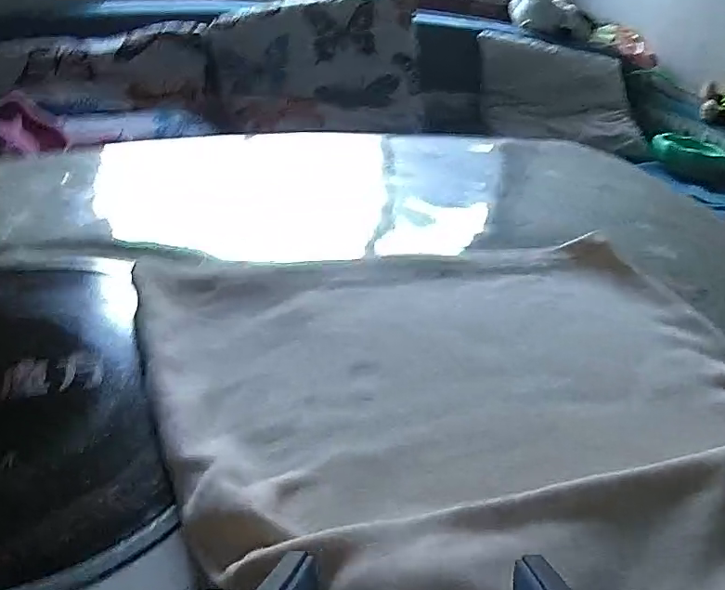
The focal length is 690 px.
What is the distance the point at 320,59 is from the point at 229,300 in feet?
5.397

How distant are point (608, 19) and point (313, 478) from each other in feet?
9.707

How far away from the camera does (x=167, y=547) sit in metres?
0.191

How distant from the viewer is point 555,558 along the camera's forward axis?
175 millimetres

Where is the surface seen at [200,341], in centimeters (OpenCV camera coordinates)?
(-6.8, 1.8, 28.4)

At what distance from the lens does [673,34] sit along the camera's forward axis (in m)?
2.388

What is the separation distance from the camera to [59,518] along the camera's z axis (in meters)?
0.195

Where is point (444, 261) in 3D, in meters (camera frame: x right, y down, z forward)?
(0.045, -0.019, 0.384)

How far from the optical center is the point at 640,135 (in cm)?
233.6

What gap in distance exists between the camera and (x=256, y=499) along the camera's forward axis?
19.6 centimetres

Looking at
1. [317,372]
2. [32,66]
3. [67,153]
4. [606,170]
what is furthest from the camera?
[32,66]

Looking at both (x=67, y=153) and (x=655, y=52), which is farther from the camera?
(x=655, y=52)

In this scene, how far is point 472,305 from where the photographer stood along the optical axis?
34.2 cm

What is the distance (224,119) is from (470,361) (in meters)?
1.610

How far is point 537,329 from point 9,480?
242 mm

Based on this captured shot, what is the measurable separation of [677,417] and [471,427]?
95 millimetres

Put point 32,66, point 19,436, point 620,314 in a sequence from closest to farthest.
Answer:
point 19,436, point 620,314, point 32,66

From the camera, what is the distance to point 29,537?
0.185 meters

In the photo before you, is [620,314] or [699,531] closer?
[699,531]

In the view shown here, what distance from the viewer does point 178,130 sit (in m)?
1.584

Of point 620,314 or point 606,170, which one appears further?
point 606,170

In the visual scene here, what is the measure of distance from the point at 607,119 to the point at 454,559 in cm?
225.9

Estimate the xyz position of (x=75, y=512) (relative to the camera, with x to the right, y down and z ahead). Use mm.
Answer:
(-92, 65, 198)
